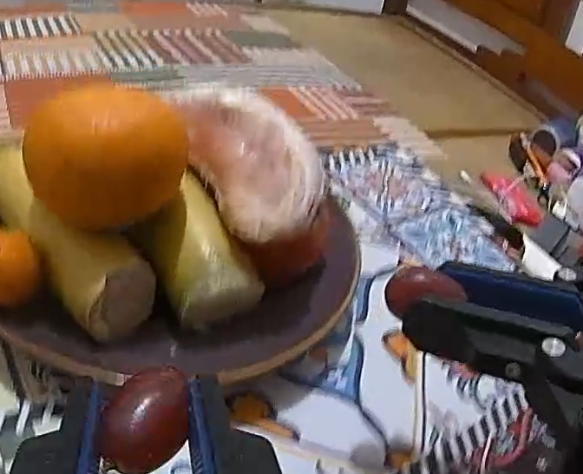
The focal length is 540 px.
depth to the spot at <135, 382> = 0.11 m
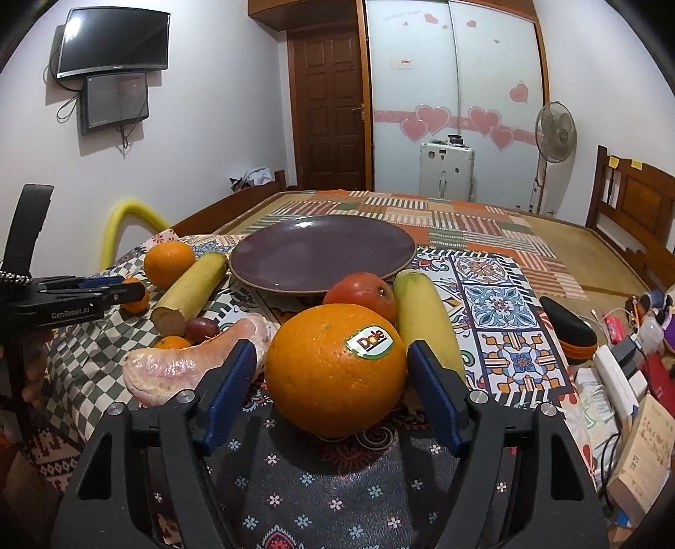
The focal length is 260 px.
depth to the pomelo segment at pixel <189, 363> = 0.13 m
